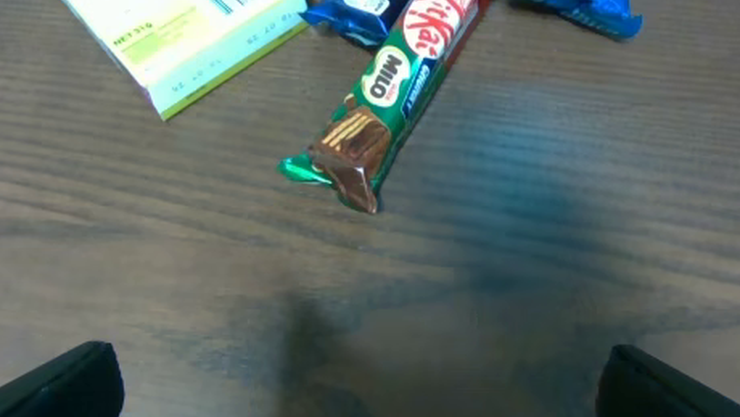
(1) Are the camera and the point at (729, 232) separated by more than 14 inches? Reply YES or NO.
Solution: NO
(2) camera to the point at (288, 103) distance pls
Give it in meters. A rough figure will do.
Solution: 0.22 meters
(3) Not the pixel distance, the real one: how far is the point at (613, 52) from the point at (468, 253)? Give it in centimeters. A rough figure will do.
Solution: 11 centimeters
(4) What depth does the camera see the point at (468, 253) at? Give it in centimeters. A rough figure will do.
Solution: 19 centimeters
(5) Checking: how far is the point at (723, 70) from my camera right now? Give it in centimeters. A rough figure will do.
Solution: 22 centimeters
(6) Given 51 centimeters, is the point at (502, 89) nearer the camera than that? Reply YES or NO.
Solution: YES
